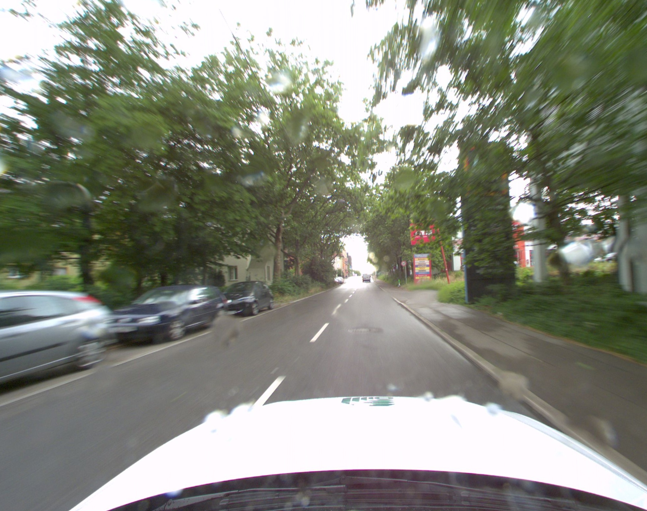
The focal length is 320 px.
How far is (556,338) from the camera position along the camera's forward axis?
19.7ft

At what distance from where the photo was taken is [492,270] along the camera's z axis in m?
13.0

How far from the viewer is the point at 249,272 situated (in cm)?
3607

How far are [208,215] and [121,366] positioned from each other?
11.9m

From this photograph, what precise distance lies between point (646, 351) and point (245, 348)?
23.9ft

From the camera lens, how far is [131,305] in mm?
9272

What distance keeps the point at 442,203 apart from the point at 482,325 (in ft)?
16.7

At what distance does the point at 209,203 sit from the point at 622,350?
658 inches

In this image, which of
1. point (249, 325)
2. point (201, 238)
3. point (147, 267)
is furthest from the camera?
point (201, 238)

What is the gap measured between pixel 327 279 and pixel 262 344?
107 feet

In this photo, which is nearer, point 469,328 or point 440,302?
point 469,328

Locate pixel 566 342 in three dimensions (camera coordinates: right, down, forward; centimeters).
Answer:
(473, 167, 552)

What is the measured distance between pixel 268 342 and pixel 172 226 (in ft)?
35.2

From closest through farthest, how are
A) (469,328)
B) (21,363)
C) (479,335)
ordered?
(21,363) < (479,335) < (469,328)

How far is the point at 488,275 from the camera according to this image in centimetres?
1280

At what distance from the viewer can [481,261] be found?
12.1 meters

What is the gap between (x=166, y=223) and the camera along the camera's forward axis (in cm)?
1583

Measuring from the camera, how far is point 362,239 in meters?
59.1

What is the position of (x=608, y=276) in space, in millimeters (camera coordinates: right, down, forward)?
(17590, 1206, 17447)

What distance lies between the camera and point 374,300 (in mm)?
20565

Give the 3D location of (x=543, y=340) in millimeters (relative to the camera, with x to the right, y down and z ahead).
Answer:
(4539, 1724, 5916)

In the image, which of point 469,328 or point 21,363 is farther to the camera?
point 469,328

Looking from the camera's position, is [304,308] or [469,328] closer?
[469,328]
